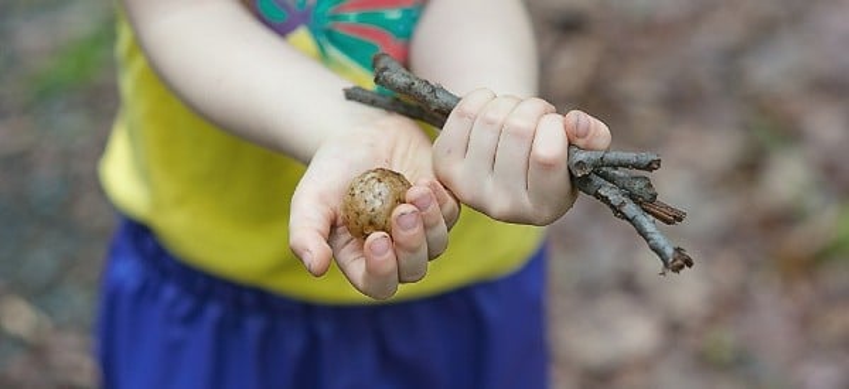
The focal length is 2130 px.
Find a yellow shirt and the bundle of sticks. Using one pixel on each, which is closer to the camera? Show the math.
Yellow shirt: pixel (252, 195), depth ~ 132.6 cm
Bundle of sticks: pixel (582, 161), depth ~ 103.5 cm
Depths: 103.5 < 132.6
Closer: bundle of sticks
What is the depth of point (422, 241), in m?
1.04
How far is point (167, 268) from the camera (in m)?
1.38
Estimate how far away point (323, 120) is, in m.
1.16
